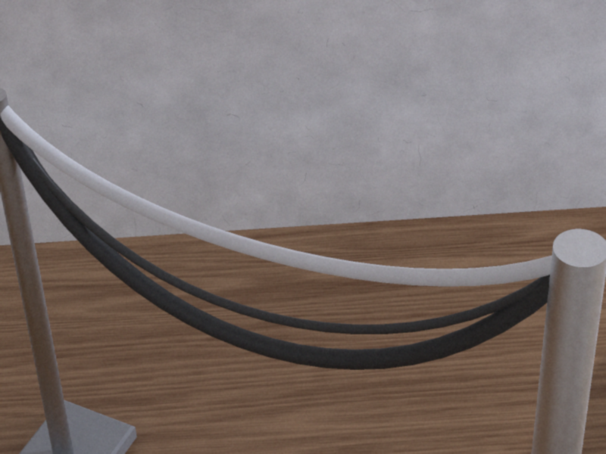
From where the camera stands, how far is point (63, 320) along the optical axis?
1.269 m

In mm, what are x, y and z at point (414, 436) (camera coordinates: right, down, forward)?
(78, 147, 1178)

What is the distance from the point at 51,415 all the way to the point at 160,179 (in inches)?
17.32

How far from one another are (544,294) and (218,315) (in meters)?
0.475

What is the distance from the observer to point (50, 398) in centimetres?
110.2

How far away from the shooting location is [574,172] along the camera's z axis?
1546mm

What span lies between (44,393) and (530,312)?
38.7cm

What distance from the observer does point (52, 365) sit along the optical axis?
3.556 feet

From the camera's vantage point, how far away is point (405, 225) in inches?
52.60

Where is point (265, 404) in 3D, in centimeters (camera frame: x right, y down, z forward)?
(-2.7, 12.7, 120.3)

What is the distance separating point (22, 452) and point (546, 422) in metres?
0.426

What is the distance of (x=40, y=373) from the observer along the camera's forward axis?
1087 mm

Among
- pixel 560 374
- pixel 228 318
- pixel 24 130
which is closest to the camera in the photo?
pixel 560 374

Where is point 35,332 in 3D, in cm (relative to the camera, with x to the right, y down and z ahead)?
(-16.8, 6.7, 105.9)

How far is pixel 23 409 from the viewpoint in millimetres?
1205

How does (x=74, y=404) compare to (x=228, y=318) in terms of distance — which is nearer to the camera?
(x=74, y=404)

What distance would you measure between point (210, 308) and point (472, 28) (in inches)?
13.73

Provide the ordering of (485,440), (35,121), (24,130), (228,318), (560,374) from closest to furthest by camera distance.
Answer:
(560,374)
(24,130)
(485,440)
(228,318)
(35,121)

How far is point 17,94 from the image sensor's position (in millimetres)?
1443

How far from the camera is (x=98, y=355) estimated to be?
4.075 feet

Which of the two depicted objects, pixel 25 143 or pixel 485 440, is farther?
pixel 485 440

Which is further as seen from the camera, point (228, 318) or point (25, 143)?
point (228, 318)
